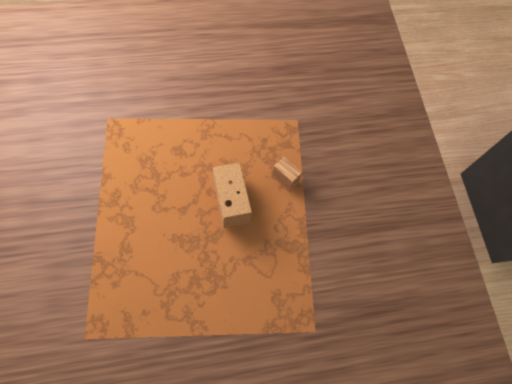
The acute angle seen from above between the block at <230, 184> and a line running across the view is 77°.
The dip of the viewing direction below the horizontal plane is 67°.
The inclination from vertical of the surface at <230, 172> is 90°.
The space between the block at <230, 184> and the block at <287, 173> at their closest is 5.1 cm.
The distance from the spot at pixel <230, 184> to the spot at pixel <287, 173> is 9.0 cm.
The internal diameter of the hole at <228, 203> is 1.1 cm.
